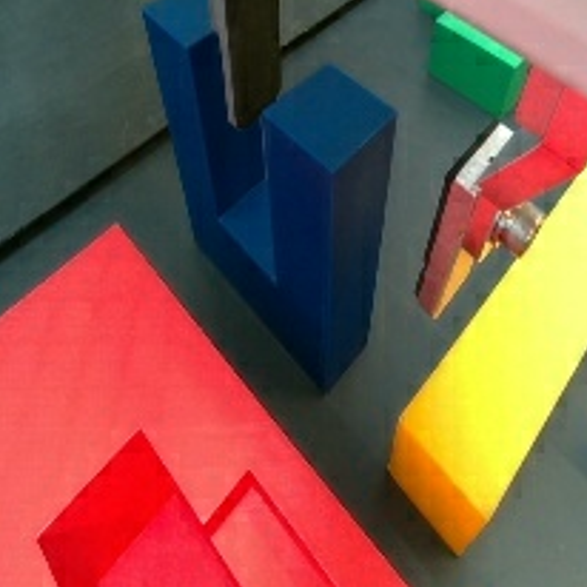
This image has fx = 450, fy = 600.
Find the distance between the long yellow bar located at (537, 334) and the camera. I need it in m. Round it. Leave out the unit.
0.17
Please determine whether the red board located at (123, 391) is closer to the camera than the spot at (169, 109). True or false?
true
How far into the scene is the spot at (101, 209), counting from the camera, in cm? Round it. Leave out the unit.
26
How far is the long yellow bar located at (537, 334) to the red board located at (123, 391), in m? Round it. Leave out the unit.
0.15
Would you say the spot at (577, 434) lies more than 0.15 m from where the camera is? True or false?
true
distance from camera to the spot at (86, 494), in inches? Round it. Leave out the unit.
5
